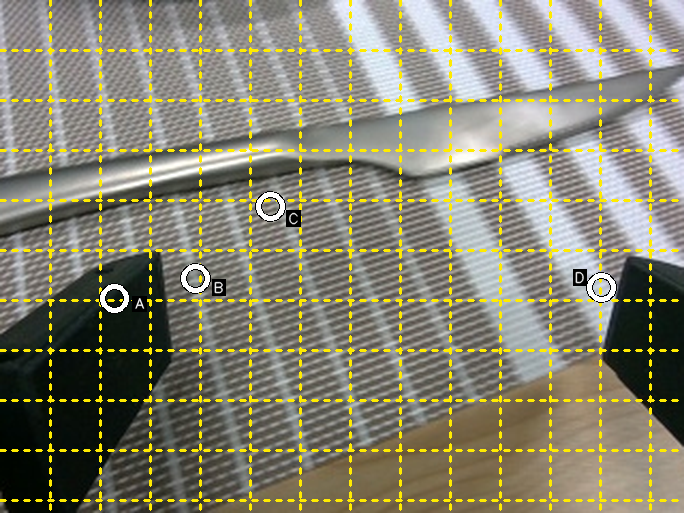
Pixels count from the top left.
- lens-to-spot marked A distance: 7.1 cm
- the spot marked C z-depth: 12.1 cm
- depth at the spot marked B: 11.2 cm
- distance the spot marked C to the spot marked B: 2.7 cm
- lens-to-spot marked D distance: 11.6 cm
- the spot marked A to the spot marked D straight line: 11.0 cm
